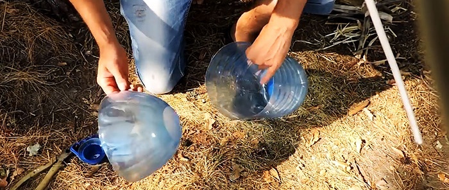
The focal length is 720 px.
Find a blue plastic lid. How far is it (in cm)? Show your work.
Location: (89, 150)
Opposite edges: (70, 146), (104, 155)
Apparent span = sqrt((104 - 70)^2 + (155 - 146)^2) = 35 px
True span ≈ 6.3 cm
Distance from the camera = focal length * true span / apparent span = 720 * 6.3 / 35 = 129.6 cm
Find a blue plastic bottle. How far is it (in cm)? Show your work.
Location: (247, 87)
Opposite edges: (206, 76), (304, 96)
Apparent span = sqrt((304 - 206)^2 + (96 - 76)^2) = 100 px
True span ≈ 18.6 cm
Distance from the camera = focal length * true span / apparent span = 720 * 18.6 / 100 = 133.9 cm
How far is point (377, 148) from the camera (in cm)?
134.3
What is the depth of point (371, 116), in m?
1.372
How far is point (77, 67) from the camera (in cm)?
137.4
